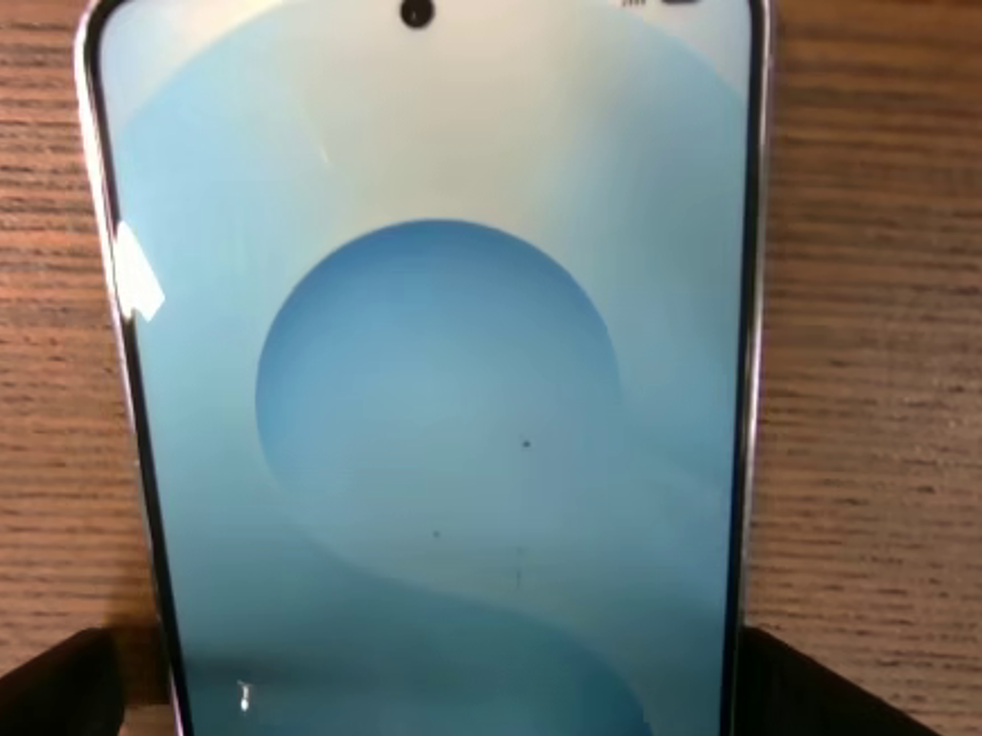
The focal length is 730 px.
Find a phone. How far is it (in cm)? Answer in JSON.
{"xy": [430, 202], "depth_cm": 7.9}
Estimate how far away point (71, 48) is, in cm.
8.3
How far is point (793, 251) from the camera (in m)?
0.088
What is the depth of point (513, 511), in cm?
8.7
